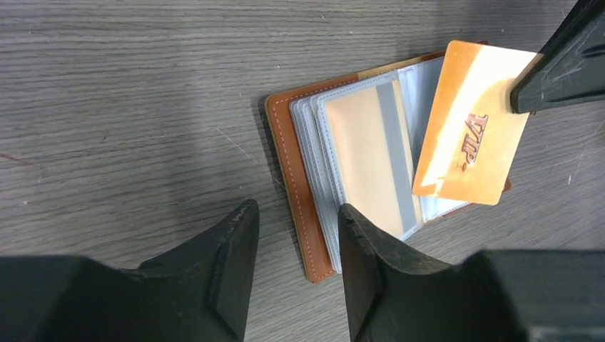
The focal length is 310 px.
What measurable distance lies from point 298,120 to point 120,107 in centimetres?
7.4

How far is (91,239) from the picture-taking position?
0.123m

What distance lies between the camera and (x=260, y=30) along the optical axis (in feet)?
0.466

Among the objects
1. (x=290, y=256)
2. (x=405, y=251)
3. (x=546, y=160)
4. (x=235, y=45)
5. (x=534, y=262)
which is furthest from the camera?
(x=546, y=160)

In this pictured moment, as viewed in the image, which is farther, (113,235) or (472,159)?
(472,159)

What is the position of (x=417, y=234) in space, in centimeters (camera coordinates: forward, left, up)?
(20.4, -7.6, -4.0)

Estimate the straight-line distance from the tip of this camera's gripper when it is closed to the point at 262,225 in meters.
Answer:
0.020

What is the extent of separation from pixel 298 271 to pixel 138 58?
0.414 ft

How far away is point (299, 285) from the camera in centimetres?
16.9

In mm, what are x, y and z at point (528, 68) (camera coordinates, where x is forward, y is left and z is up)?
(160, -119, 55)

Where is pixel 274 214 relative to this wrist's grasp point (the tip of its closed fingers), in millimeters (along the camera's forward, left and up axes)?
(7, 12, -3)

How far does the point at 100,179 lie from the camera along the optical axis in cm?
12.2

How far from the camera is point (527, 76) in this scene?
15.7cm

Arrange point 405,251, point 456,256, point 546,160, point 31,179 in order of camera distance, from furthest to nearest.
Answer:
point 546,160, point 456,256, point 31,179, point 405,251

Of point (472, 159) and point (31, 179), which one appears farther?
point (472, 159)

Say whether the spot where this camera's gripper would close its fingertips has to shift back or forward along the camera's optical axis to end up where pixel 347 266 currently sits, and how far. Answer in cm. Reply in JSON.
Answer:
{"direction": "back", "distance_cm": 3.8}

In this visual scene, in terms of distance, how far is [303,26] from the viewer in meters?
0.151

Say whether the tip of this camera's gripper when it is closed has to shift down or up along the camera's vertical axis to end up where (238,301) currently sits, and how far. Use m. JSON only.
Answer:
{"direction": "down", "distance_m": 0.024}

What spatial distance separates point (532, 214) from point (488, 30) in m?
0.161

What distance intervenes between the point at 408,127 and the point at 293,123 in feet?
0.222

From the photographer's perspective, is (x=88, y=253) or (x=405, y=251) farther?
(x=88, y=253)

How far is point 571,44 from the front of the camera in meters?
0.147

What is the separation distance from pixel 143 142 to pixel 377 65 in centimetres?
12.7

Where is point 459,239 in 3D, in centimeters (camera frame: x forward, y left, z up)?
(22.3, -11.4, -4.9)

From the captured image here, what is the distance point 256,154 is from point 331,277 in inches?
3.32

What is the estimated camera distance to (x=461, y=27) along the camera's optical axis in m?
0.197

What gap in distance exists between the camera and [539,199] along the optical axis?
0.264 metres
